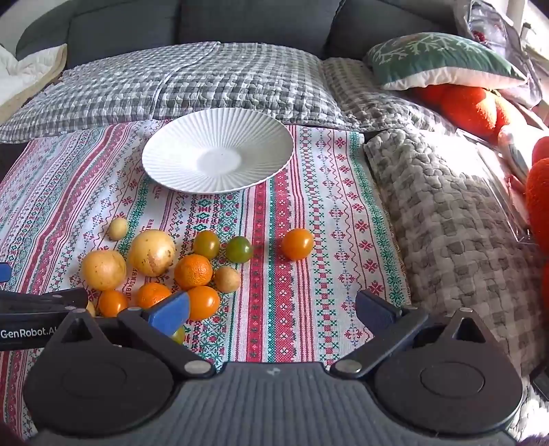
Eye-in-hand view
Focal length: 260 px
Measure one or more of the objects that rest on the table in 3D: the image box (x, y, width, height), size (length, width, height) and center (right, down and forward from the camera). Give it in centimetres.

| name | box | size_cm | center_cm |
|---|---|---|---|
| yellow potato | [81, 250, 45, 41] | [4.9, 3.3, 4.1] | [-16.9, 5.1, 21.4] |
| orange tomato | [174, 254, 39, 37] | [3.6, 2.7, 3.0] | [-7.7, 4.9, 23.1] |
| yellow potato | [128, 230, 48, 47] | [4.4, 4.4, 3.1] | [-12.3, 3.3, 23.9] |
| yellow potato | [214, 266, 27, 27] | [2.2, 2.2, 1.8] | [-4.5, 5.6, 23.6] |
| green tomato | [226, 236, 27, 27] | [2.4, 2.4, 1.8] | [-3.6, 3.0, 25.8] |
| orange tomato | [281, 228, 33, 33] | [3.0, 2.9, 2.3] | [2.4, 2.4, 26.5] |

